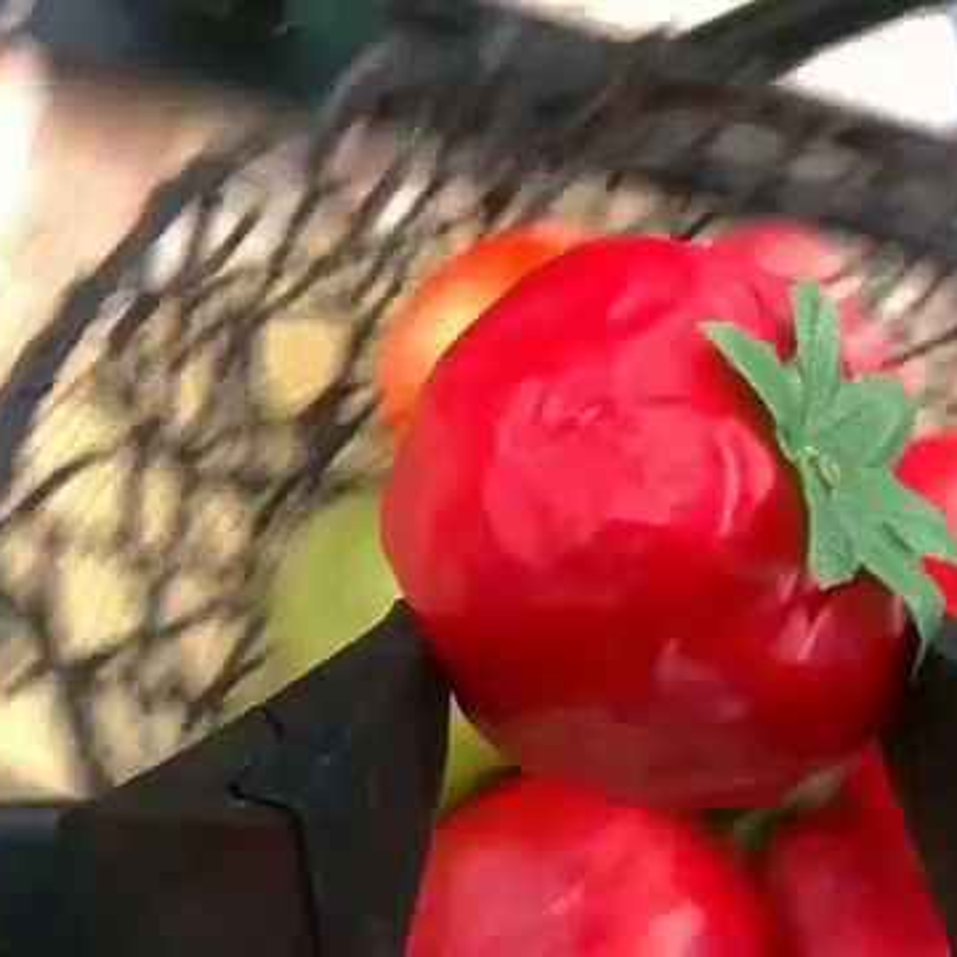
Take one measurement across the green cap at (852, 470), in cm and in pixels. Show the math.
True size ≈ 3.5 cm
Edges: (792, 329), (926, 642)
Size in the image = √((926 - 792)² + (642 - 329)²) = 340 px
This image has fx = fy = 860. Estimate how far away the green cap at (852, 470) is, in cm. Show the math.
Depth = focal length · true size / size in the image = 860 · 3.5 / 340 = 8.9 cm
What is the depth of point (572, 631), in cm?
8.4
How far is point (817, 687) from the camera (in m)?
0.084
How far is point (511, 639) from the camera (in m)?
0.086
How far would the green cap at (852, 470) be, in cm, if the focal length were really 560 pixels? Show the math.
Depth = focal length · true size / size in the image = 560 · 3.5 / 340 = 5.8 cm
